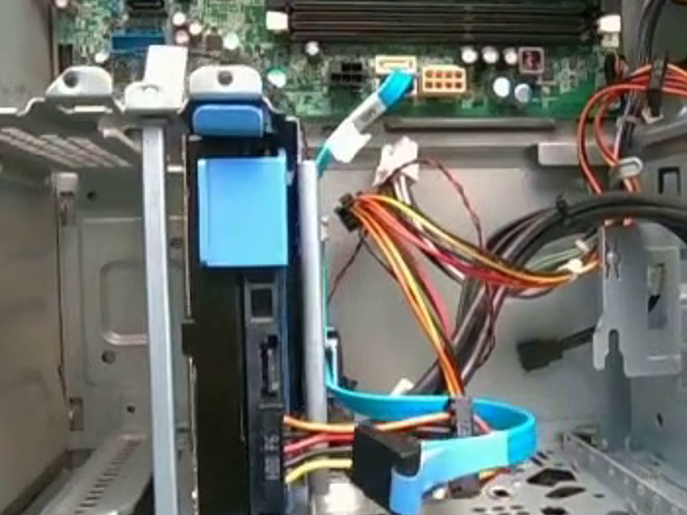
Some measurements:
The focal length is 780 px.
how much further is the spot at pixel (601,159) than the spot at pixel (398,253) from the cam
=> 6 centimeters
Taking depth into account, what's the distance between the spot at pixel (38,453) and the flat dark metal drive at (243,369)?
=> 12 centimeters
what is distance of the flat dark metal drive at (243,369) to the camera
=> 20 centimeters
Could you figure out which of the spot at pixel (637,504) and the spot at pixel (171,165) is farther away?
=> the spot at pixel (637,504)
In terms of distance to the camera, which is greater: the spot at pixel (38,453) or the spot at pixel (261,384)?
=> the spot at pixel (38,453)
